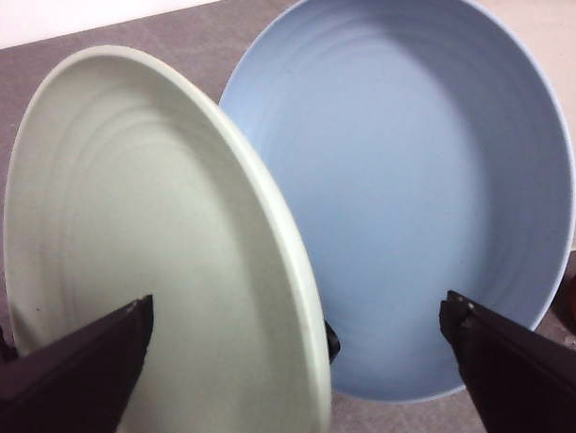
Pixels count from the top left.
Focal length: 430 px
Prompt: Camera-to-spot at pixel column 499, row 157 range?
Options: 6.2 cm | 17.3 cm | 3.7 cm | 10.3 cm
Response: 17.3 cm

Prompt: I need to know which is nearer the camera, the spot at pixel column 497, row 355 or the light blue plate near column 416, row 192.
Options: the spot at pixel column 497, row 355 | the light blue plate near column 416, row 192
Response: the spot at pixel column 497, row 355

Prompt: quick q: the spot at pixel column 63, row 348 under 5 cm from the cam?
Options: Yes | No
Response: No

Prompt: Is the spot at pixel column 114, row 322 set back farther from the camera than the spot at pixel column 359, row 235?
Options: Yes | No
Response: No

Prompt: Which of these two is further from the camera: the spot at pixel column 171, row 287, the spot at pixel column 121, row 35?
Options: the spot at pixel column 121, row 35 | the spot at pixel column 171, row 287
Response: the spot at pixel column 121, row 35

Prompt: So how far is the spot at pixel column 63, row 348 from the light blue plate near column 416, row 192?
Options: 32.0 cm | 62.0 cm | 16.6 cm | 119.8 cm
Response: 16.6 cm

